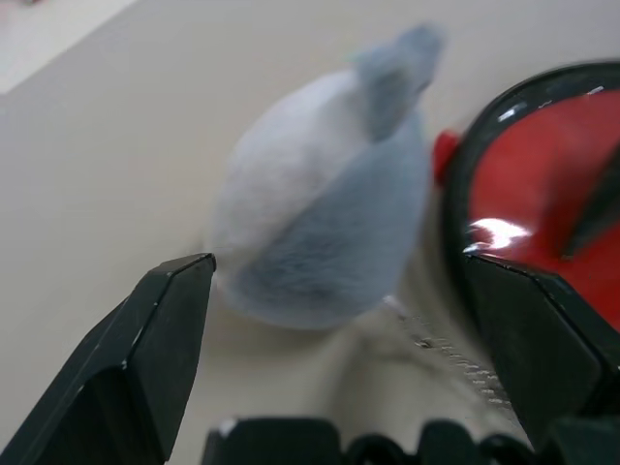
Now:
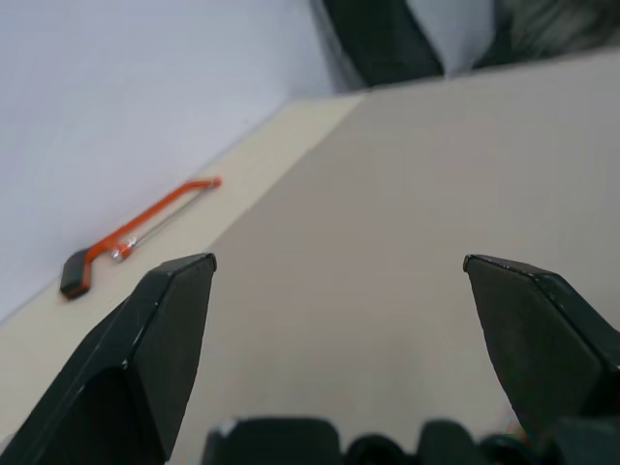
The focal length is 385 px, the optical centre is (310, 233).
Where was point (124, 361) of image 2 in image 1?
on the gripper
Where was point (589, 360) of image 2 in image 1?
on the gripper
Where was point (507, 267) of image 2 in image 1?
on the gripper
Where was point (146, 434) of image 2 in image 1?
on the gripper
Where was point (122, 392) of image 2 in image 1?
on the gripper
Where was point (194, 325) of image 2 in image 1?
on the gripper
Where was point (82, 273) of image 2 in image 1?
out of view
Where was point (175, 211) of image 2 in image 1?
out of view
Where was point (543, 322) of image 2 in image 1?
on the gripper
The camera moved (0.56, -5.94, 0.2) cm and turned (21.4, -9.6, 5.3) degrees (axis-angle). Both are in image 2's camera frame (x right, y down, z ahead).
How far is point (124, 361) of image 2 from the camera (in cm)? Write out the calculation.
In image 1: it moves with the camera, so can't triangulate
Depth ≈ 5.8 cm
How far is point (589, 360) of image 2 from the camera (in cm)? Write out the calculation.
In image 1: it moves with the camera, so can't triangulate
Depth ≈ 6.0 cm
